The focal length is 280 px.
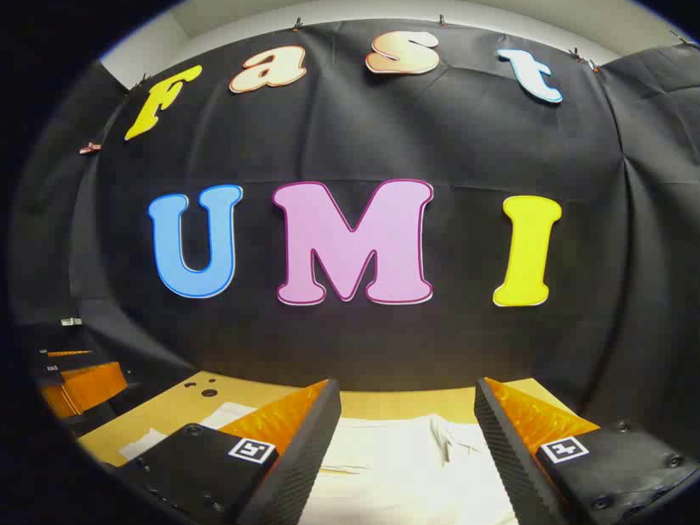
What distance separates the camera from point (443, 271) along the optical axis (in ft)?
1.90

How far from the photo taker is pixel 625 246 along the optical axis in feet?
1.65

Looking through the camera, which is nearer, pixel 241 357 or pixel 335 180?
pixel 335 180

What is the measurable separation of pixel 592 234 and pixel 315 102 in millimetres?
830

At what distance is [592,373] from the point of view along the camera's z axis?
574mm

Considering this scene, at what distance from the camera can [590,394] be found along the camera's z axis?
1.803 feet

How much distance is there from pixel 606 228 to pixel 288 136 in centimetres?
90.5

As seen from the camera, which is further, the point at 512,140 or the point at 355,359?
the point at 355,359

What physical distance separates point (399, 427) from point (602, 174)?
94.4 centimetres

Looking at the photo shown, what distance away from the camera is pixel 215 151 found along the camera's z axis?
1.927 feet

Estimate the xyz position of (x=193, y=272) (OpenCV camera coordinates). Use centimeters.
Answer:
(-41.3, 2.6, 62.4)

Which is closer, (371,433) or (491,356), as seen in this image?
(371,433)

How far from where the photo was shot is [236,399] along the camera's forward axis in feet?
2.24

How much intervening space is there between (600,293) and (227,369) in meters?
1.18

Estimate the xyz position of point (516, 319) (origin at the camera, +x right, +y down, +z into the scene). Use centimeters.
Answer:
(42.5, 17.1, 59.0)

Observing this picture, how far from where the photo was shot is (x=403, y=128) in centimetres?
52.7

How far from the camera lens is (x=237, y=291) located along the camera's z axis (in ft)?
2.17

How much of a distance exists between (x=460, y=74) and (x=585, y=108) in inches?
16.55

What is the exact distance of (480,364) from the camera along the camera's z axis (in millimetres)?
629

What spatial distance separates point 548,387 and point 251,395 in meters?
0.97

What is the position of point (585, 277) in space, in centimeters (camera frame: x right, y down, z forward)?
(64.8, 4.5, 54.5)
